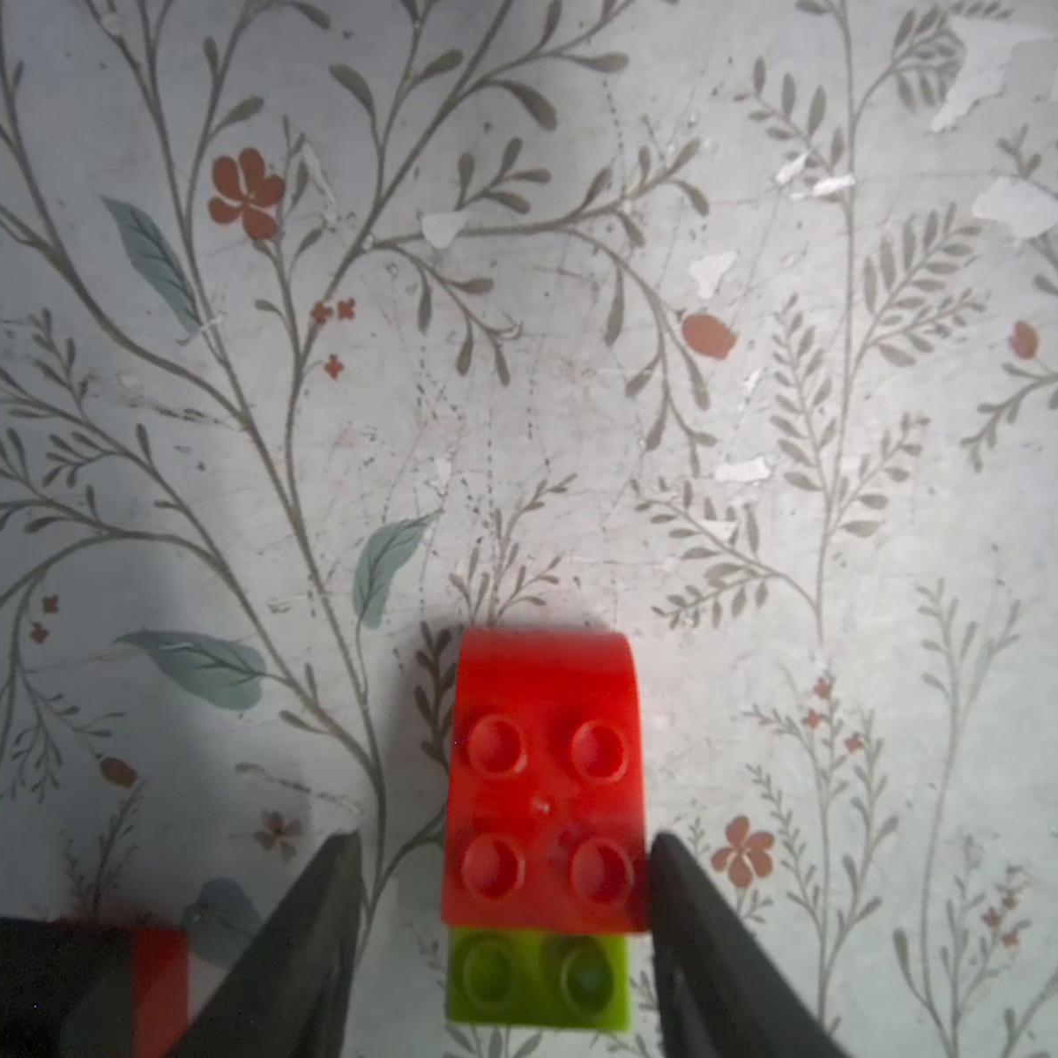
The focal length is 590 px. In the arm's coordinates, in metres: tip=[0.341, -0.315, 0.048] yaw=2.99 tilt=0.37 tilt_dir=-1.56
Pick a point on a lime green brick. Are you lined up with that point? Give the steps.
Lime green brick: at (536, 975)
Where the gripper would land: (496, 861)
Offset right in the picture ~ 0.005 m
Offset up in the picture ~ -0.015 m
Picture right, in the arm's axes = (cos(yaw), sin(yaw)) = (cos(2.99), sin(2.99)) = (-0.989, 0.151)
Picture up, in the arm's axes = (-sin(yaw), cos(yaw)) = (-0.151, -0.989)
Move = offset right * picture right + offset up * picture up = 0.005 * (-0.989, 0.151) + (-0.015) * (-0.151, -0.989) = (-0.003, 0.016) m
Goal = tip + move = (0.341, -0.315) + (-0.003, 0.016) = (0.338, -0.299) m
Length of the move = sqrt((-0.003)**2 + 0.016**2) = 0.016 m
Lined up (within 0.02 m)? 0.016 < 0.02, so yes
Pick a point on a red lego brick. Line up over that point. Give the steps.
Red lego brick: at (544, 779)
Where the gripper would land: (496, 861)
Offset right in the picture ~ 0.007 m
Offset up in the picture ~ 0.012 m
Picture right, in the arm's axes = (cos(yaw), sin(yaw)) = (cos(2.99), sin(2.99)) = (-0.989, 0.151)
Picture up, in the arm's axes = (-sin(yaw), cos(yaw)) = (-0.151, -0.989)
Move = offset right * picture right + offset up * picture up = 0.007 * (-0.989, 0.151) + 0.012 * (-0.151, -0.989) = (-0.009, -0.011) m
Goal = tip + move = (0.341, -0.315) + (-0.009, -0.011) = (0.332, -0.326) m
Length of the move = sqrt((-0.009)**2 + (-0.011)**2) = 0.014 m
Lined up before the move (within 0.02 m)? 0.014 < 0.02, so yes
